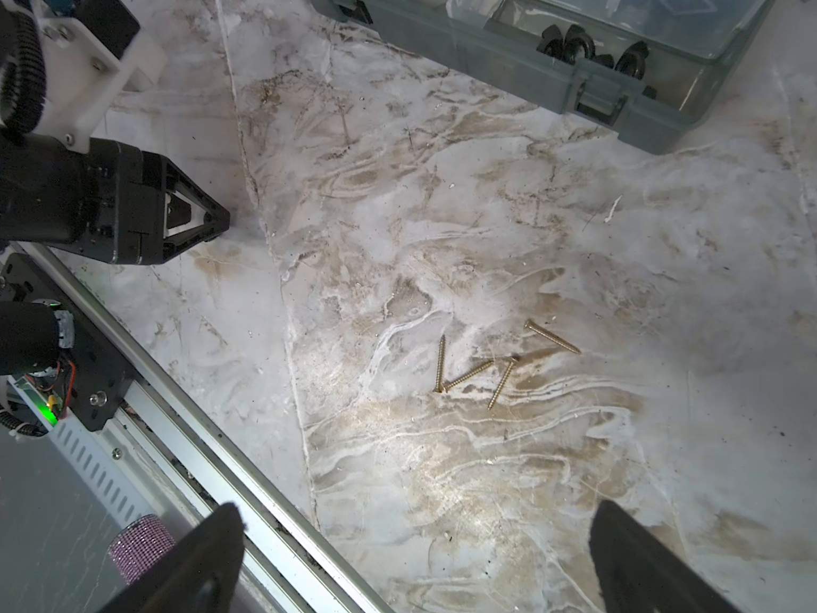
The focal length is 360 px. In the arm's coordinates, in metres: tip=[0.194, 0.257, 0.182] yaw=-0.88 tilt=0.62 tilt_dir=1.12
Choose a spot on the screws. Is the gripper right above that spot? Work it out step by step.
Screws: at (502, 382)
Going straight down, the gripper lands at: (482, 412)
Gap right in the image ≈ 0.015 m
Gap up in the image ≈ 0.019 m
Image right, in the arm's axes = (cos(yaw), sin(yaw)) = (cos(-0.88), sin(-0.88)) = (0.637, -0.771)
Image up, in the arm's axes = (-sin(yaw), cos(yaw)) = (0.771, 0.637)
Move = gap right · image right + gap up · image up = 0.015 · (0.637, -0.771) + 0.019 · (0.771, 0.637) = (0.024, 0.001) m
Goal = tip + move = (0.194, 0.257) + (0.024, 0.001) = (0.218, 0.258) m
Distance to move = √(0.024² + 0.001²) = 0.024 m
Lined up (within 0.02 m)? 0.024 ≥ 0.02, so no
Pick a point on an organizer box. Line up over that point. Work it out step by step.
Organizer box: at (466, 49)
Going straight down, the gripper lands at: (482, 412)
Gap right in the image ≈ 0.000 m
Gap up in the image ≈ 0.221 m
Image right, in the arm's axes = (cos(yaw), sin(yaw)) = (cos(-0.88), sin(-0.88)) = (0.637, -0.771)
Image up, in the arm's axes = (-sin(yaw), cos(yaw)) = (0.771, 0.637)
Move = gap right · image right + gap up · image up = 0.000 · (0.637, -0.771) + 0.221 · (0.771, 0.637) = (0.170, 0.141) m
Goal = tip + move = (0.194, 0.257) + (0.170, 0.141) = (0.364, 0.398) m
Distance to move = √(0.170² + 0.141²) = 0.221 m
Already lined up (within 0.02 m)? 0.221 ≥ 0.02, so no
